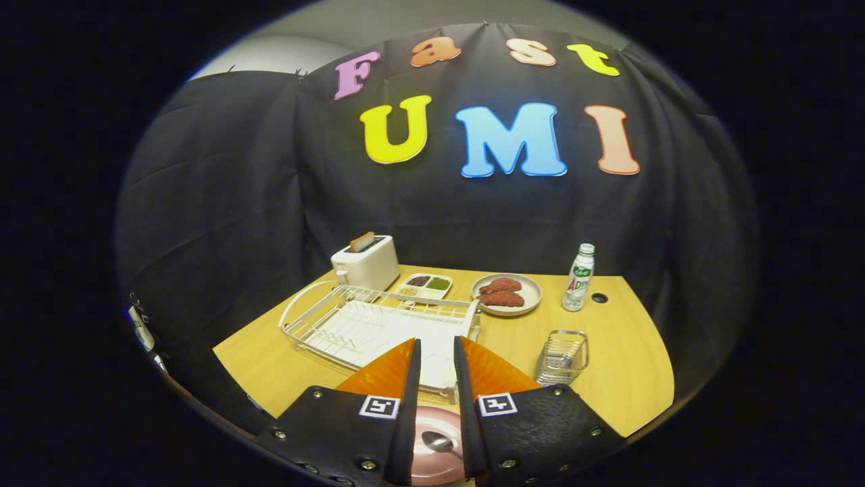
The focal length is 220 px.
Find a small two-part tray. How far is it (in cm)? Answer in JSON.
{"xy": [428, 286], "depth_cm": 68.6}
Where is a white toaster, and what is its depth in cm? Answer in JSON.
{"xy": [367, 268], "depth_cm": 61.4}
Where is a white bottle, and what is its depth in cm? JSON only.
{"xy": [581, 272], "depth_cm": 45.0}
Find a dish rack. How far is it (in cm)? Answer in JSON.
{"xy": [361, 320], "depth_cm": 53.9}
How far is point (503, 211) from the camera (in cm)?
71.5
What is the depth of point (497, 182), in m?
0.688
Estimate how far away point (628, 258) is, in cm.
59.3
